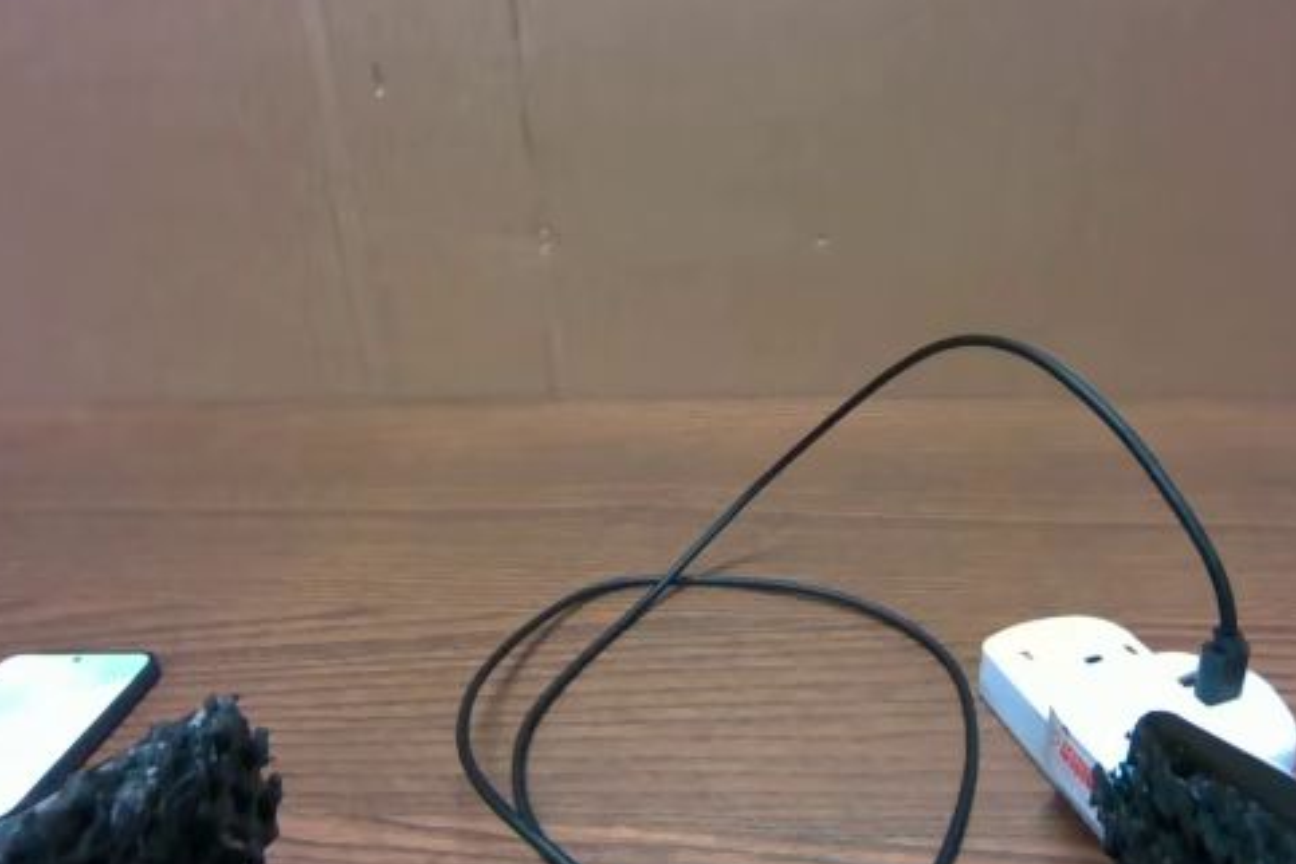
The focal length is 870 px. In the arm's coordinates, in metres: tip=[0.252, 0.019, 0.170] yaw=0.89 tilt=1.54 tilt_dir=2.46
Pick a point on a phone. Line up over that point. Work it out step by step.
Phone: pixel (33, 717)
Going straight down, the gripper lands: below the image
Error right in the image: about -0.284 m
Error up in the image: about 0.193 m
Image right, in the arm's axes = (cos(yaw), sin(yaw)) = (cos(0.89), sin(0.89)) = (0.629, 0.777)
Image up, in the arm's axes = (-sin(yaw), cos(yaw)) = (-0.777, 0.629)
Move = error right * image right + error up * image up = -0.284 * (0.629, 0.777) + 0.193 * (-0.777, 0.629) = (-0.329, -0.099) m
Goal = tip + move = (0.252, 0.019) + (-0.329, -0.099) = (-0.077, -0.080) m
Length of the move = sqrt((-0.329)^2 + (-0.099)^2) = 0.344 m
Lined up before the move (within 0.02 m)? 0.344 >= 0.02, so no
